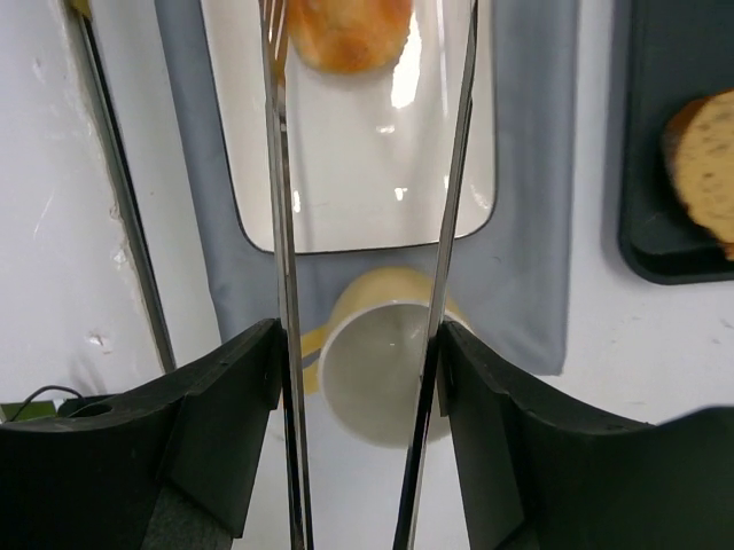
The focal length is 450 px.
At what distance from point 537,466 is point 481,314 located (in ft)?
0.842

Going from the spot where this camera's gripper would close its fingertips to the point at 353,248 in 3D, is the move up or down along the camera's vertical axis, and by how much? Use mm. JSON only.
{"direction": "up", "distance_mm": 33}

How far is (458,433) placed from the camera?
0.392ft

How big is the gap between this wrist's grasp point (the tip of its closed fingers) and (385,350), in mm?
125

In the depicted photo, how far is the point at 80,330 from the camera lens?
31.2cm

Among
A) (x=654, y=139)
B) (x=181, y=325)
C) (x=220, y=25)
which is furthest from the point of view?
(x=181, y=325)

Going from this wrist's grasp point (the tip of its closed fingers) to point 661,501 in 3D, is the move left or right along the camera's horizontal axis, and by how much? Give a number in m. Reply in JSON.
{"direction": "right", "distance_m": 0.031}

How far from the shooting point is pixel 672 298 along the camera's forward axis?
0.315 meters

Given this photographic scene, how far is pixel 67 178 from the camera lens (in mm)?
284

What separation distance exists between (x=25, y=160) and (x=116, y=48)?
92 millimetres

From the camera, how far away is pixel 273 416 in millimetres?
337

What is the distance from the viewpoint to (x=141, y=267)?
30.4 centimetres

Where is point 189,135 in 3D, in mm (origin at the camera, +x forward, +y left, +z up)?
(276, 116, 84)

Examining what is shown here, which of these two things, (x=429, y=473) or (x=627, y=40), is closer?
(x=627, y=40)

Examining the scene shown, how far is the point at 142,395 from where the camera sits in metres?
0.085

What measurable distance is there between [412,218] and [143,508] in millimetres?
220

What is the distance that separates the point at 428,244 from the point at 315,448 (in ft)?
0.606

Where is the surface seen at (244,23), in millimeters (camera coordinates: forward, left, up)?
(245, 73, 137)

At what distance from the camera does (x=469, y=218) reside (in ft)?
0.878

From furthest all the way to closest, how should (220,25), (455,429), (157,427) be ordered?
(220,25) > (455,429) > (157,427)

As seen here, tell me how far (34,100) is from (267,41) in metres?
0.153

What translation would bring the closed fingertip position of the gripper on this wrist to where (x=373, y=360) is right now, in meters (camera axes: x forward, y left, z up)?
(0.116, -0.004, -0.033)

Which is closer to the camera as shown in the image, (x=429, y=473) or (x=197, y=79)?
(x=197, y=79)

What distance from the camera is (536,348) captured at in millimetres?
309

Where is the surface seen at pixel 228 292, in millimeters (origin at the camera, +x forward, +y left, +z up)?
(305, 101, -14)

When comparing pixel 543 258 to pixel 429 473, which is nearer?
pixel 543 258

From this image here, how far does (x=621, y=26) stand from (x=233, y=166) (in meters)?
0.245
